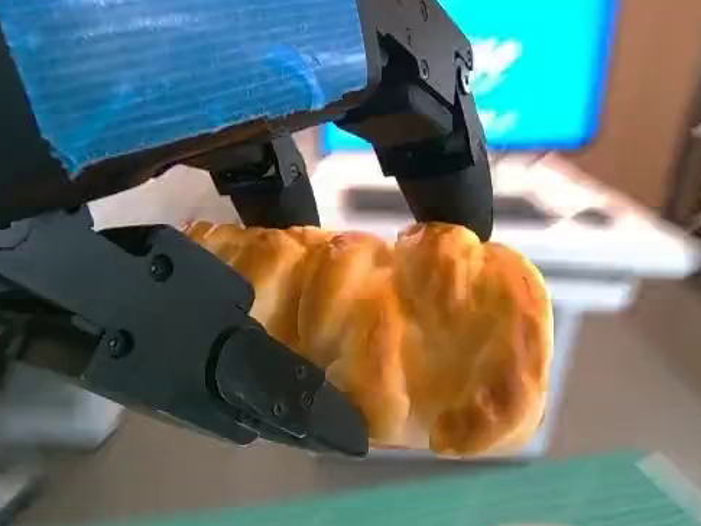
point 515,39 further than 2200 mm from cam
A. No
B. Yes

A. No

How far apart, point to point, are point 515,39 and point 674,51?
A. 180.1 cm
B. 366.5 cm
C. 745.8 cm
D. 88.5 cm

A. 180.1 cm

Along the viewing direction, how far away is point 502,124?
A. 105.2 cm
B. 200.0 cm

A. 105.2 cm

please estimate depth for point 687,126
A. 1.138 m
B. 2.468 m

B. 2.468 m

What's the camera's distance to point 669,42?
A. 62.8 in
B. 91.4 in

B. 91.4 in

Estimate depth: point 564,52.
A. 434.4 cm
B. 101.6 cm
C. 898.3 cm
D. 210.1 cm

B. 101.6 cm

